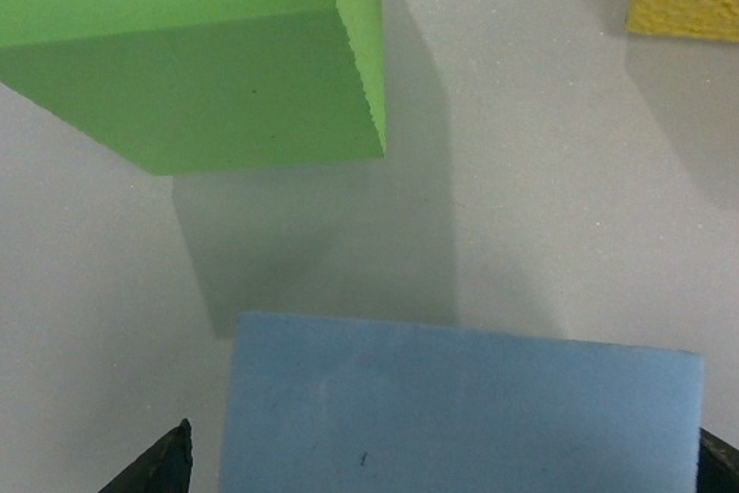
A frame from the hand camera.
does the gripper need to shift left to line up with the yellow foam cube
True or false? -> false
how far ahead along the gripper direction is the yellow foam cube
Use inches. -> approximately 2.4 inches
